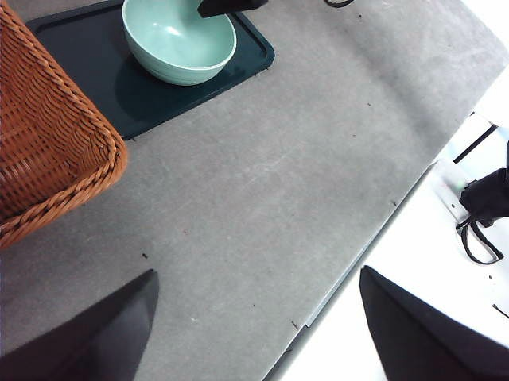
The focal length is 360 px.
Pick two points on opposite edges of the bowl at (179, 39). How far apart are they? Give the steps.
Real size ≈ 11.7 cm
Opposite edges: (127, 42), (236, 42)
Size in the image = 236 - 127 = 109 px
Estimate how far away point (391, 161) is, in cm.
51.1
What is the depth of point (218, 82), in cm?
44.8
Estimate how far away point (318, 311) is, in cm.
37.5
